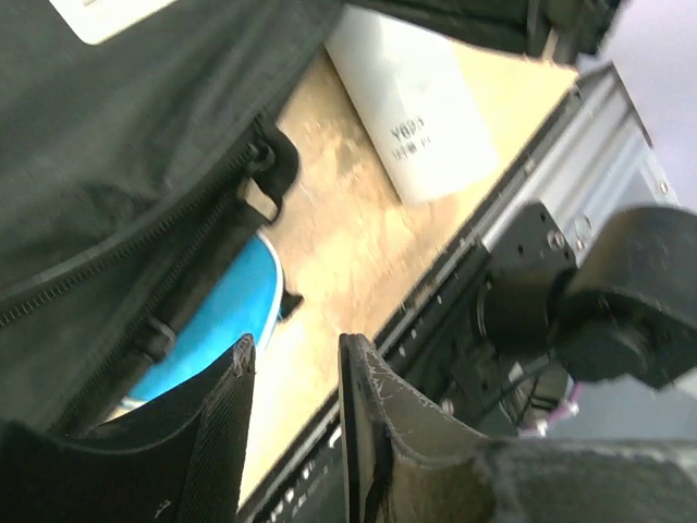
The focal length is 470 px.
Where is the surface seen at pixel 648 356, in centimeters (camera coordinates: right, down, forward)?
(14.5, 4.6, 22.9)

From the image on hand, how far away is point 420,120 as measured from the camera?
0.870ft

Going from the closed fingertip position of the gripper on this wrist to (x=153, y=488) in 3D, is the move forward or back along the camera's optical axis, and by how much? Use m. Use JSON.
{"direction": "back", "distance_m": 0.095}

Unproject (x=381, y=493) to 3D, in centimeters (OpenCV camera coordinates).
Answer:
(0.4, 3.0, 6.1)

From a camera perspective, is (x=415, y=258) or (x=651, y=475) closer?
(x=651, y=475)

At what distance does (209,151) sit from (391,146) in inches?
6.08

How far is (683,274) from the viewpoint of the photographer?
0.741 ft

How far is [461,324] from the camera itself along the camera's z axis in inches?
12.93

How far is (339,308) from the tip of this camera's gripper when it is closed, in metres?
0.14

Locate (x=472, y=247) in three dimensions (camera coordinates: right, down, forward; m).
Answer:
(0.092, -0.010, 0.352)

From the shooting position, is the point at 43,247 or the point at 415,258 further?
the point at 415,258

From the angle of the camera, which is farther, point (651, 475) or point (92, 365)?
point (92, 365)

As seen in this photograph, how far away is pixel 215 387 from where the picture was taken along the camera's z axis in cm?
9.8

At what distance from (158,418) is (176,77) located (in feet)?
0.34

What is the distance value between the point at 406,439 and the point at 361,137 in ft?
0.85

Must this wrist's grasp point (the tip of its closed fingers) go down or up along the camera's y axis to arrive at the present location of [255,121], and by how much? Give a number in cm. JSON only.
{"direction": "up", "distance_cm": 7.1}

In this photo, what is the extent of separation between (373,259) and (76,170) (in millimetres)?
203

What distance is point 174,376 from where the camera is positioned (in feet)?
0.70

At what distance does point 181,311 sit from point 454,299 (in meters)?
0.20

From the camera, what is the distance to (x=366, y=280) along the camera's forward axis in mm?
302

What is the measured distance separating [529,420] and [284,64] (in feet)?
1.07

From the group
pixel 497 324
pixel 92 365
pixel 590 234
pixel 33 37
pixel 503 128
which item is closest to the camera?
pixel 33 37

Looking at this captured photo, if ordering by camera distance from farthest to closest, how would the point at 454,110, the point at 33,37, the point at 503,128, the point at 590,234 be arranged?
the point at 590,234
the point at 503,128
the point at 454,110
the point at 33,37

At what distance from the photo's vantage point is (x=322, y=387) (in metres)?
0.28

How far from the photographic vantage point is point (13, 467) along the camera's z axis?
3.4 centimetres

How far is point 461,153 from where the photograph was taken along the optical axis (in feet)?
0.89

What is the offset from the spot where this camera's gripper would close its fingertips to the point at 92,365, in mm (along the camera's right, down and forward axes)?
(-83, 12, 22)
